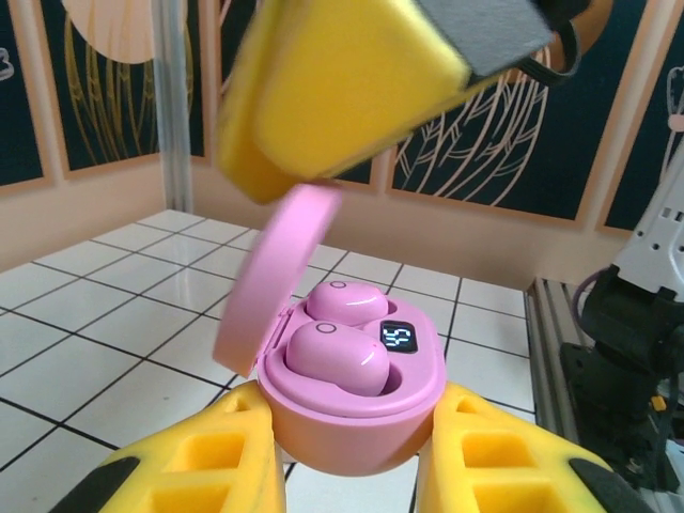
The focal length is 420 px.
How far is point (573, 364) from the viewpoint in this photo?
19.43 inches

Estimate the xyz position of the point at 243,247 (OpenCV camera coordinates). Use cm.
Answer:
(-16.8, -2.0, 73.5)

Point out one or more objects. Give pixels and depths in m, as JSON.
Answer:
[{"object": "small lit display", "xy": [398, 338], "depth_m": 0.097}, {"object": "pink charging case", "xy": [358, 422], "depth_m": 0.072}]

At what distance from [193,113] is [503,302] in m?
0.68

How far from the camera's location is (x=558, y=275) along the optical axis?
0.72 meters

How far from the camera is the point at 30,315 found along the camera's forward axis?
0.50 m

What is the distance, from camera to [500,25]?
81 millimetres

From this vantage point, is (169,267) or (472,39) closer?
(472,39)

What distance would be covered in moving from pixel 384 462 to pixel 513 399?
0.42m

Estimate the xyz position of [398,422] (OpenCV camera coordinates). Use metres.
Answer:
(0.010, 0.028, 0.073)

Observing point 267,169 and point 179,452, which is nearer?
point 179,452

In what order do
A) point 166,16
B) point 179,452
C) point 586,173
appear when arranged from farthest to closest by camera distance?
point 166,16 > point 586,173 > point 179,452

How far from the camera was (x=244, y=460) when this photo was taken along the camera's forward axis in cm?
6.2

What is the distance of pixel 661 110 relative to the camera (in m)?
0.60

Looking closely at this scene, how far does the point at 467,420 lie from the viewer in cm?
7.2

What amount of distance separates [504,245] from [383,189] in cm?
23.5

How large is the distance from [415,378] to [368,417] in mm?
14

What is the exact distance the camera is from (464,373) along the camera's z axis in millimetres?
477
